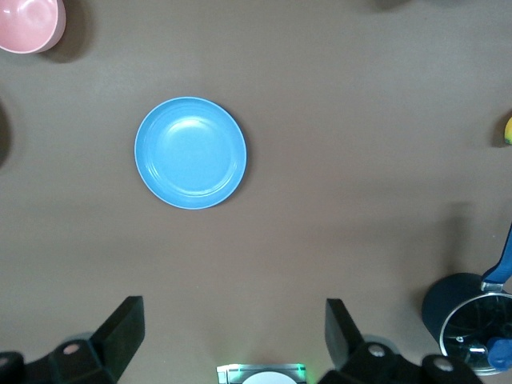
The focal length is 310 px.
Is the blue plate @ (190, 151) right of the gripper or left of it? From what I can see, left.
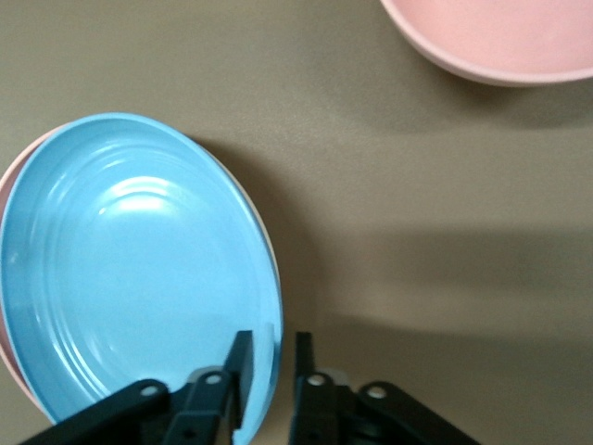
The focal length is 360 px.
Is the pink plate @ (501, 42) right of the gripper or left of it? From what I can see, right.
